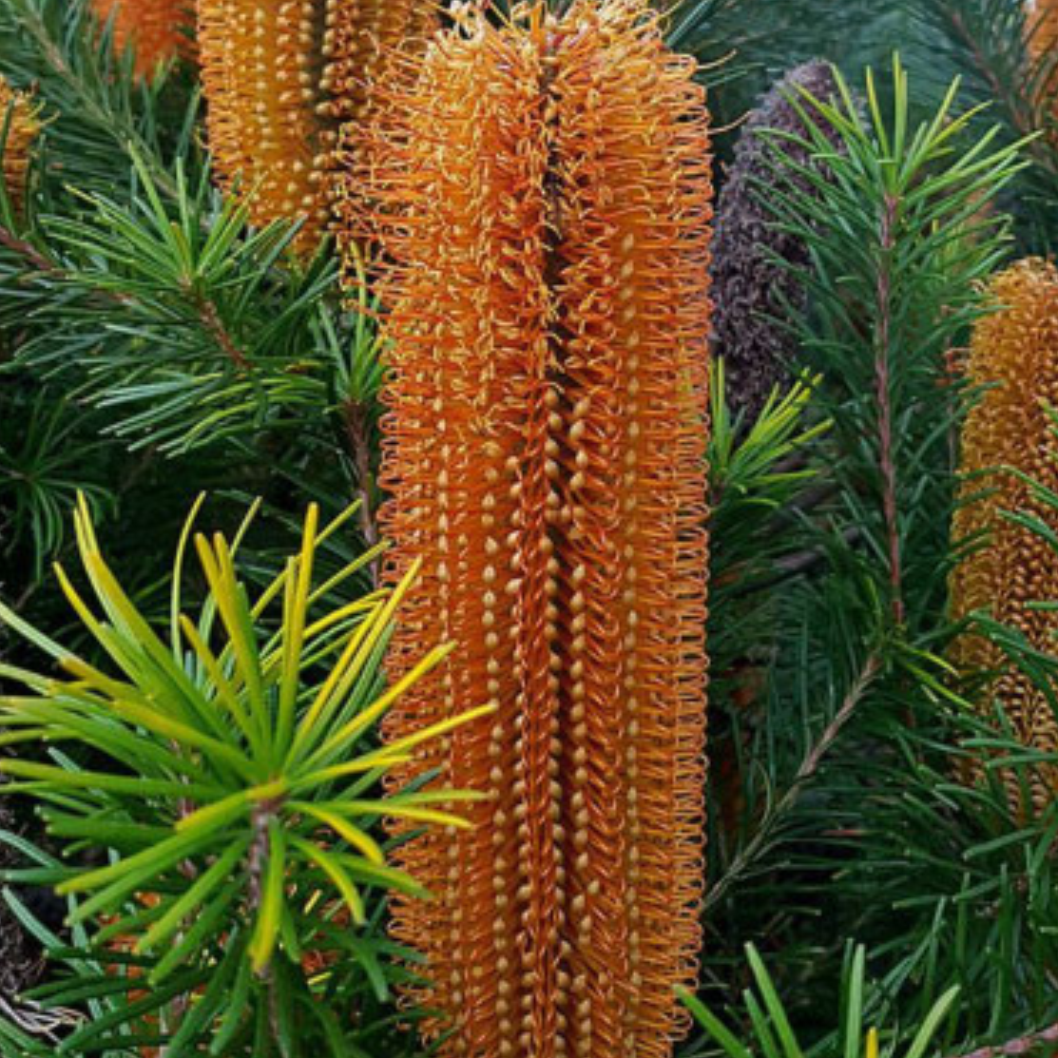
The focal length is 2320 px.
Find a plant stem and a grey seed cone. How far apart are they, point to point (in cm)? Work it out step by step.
Plant stem: pixel (882, 406), depth ~ 53.7 cm
Grey seed cone: pixel (762, 243), depth ~ 54.6 cm
Offset across the image ~ 4.7 cm
Depth offset = 54.6 - 53.7 = 0.9 cm
Total distance = sqrt(offset across the image**2 + depth offset**2) = sqrt(4.7**2 + 0.9**2) = 4.8 cm
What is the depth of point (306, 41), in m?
0.53
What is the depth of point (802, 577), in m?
0.59
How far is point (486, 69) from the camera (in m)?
0.43
